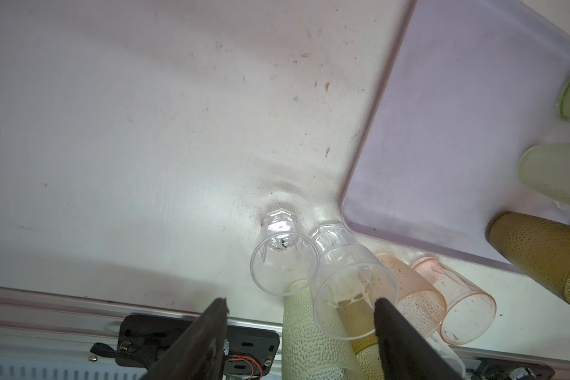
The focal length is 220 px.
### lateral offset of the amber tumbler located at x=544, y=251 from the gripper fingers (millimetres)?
Close to 277 mm to the right.

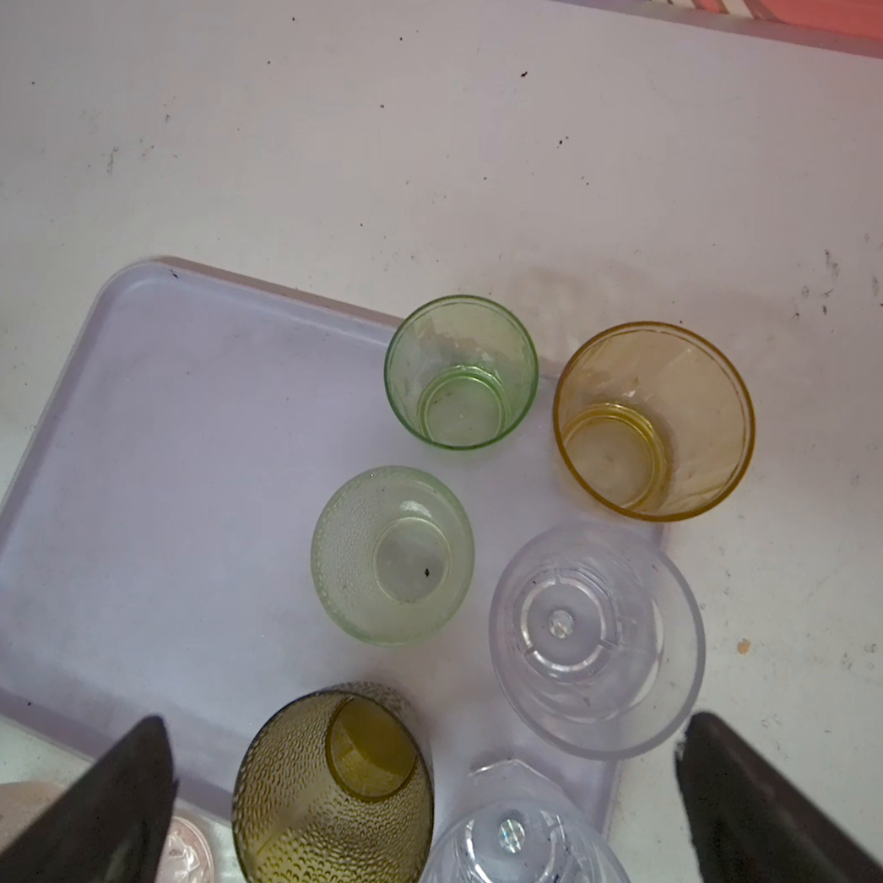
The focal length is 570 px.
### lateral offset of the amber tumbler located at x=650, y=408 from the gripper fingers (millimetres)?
Close to 134 mm to the right.

